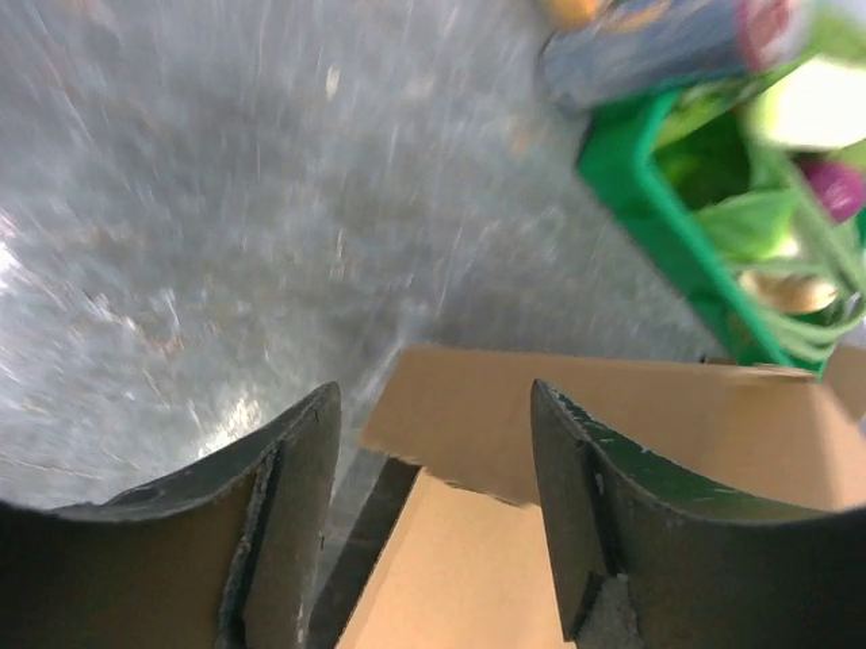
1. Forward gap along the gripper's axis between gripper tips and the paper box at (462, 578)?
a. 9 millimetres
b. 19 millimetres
b
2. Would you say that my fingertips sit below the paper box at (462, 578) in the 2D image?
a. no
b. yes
a
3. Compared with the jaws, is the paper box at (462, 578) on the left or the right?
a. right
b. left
a
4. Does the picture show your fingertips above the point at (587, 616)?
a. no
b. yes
b
